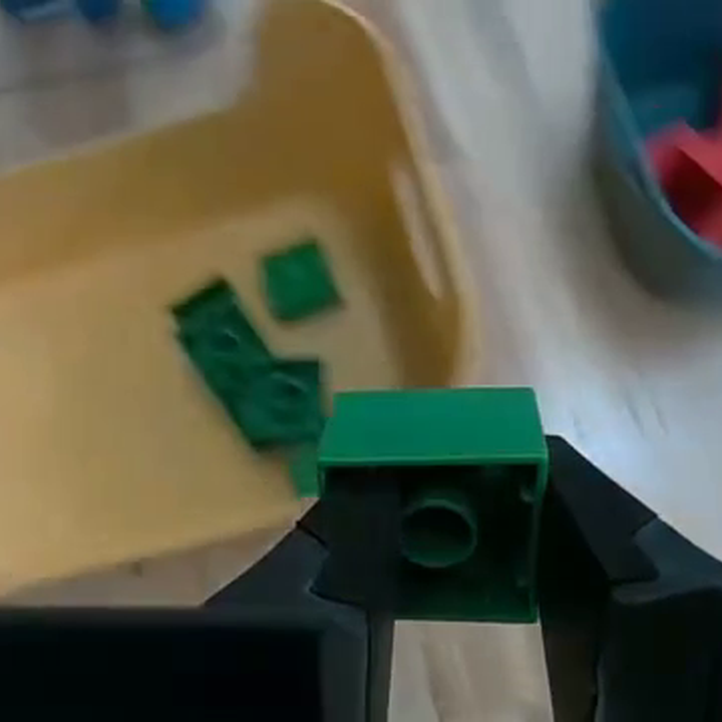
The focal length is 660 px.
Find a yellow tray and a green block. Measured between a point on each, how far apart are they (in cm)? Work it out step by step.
Yellow tray: at (15, 452), depth ≈ 32.4 cm
Green block: at (448, 442), depth ≈ 8.8 cm
Difference in the image plane ≈ 19.2 cm
Depth difference = 32.4 - 8.8 = 23.6 cm
Distance = sqrt(difference in the image plane^2 + depth difference^2) = sqrt(19.2^2 + 23.6^2) = 30.4 cm
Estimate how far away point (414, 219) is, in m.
0.238
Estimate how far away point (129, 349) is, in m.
0.331
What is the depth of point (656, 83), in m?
0.329
